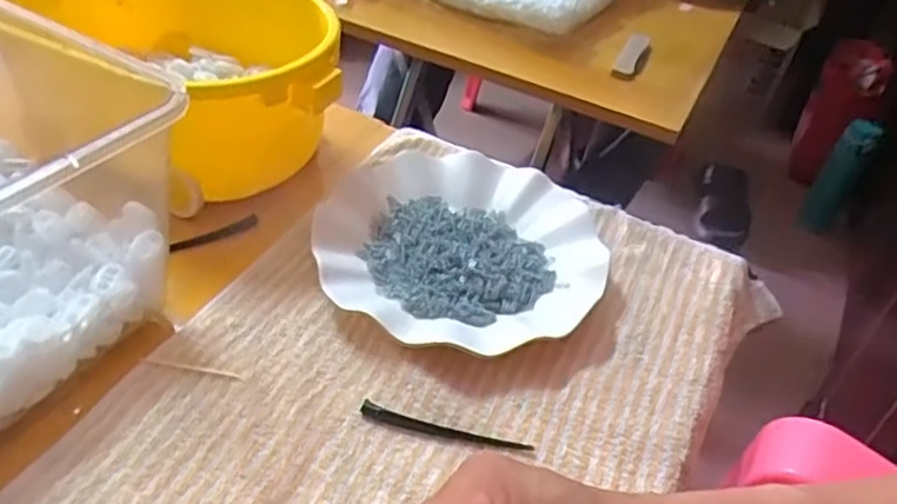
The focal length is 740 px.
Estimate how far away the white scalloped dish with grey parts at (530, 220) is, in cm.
47.6
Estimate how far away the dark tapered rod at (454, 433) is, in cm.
38.2
